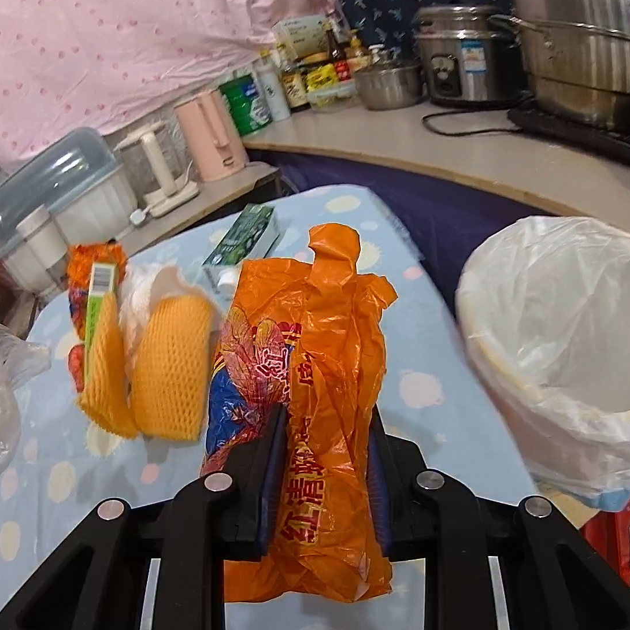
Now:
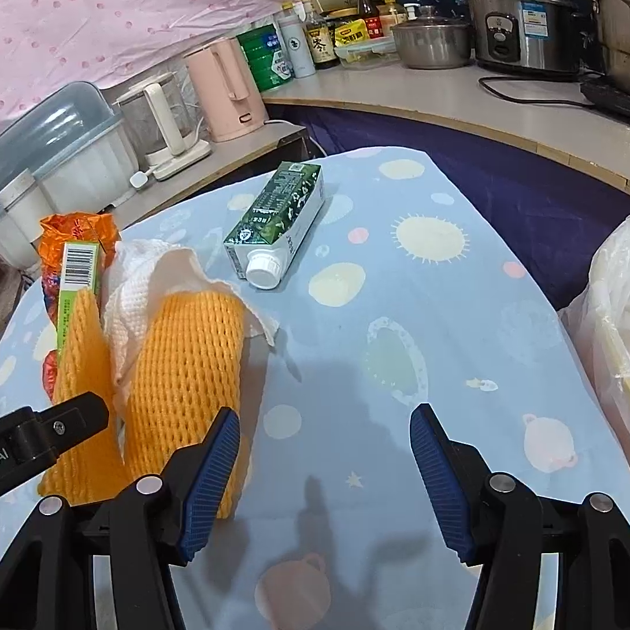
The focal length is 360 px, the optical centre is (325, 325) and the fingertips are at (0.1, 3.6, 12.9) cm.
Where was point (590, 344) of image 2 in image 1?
[459, 319]
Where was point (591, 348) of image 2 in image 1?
[460, 322]
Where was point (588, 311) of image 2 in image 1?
[457, 295]
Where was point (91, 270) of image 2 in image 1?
[110, 283]
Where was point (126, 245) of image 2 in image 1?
[134, 267]
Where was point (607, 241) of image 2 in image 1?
[486, 243]
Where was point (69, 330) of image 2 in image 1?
[98, 323]
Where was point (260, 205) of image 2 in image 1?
[228, 238]
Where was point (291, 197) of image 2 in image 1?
[250, 232]
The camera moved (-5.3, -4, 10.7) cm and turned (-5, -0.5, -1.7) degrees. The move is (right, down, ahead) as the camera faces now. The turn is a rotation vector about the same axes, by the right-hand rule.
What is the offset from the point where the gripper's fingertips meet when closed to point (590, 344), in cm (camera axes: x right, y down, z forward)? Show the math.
Same point in image 1: (459, 319)
Lens distortion: too large to triangulate
Depth ≈ 18.9 cm
Right of the camera ≈ 17.5 cm
Down from the camera ≈ 1.2 cm
From the fingertips = (right, down, depth) − fingertips = (17.5, 1.2, 18.9) − (0.1, 3.6, 12.9) = (17.4, -2.4, 6.0) cm
Between the fingers? no
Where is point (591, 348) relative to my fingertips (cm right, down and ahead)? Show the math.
Same point in image 1: (460, 322)
Lens distortion: too large to triangulate
Depth ≈ 18.7 cm
Right of the camera ≈ 17.4 cm
Down from the camera ≈ 1.5 cm
From the fingertips = (right, down, depth) − fingertips = (17.4, 1.5, 18.7) − (0.1, 3.6, 12.9) = (17.3, -2.1, 5.8) cm
Between the fingers? no
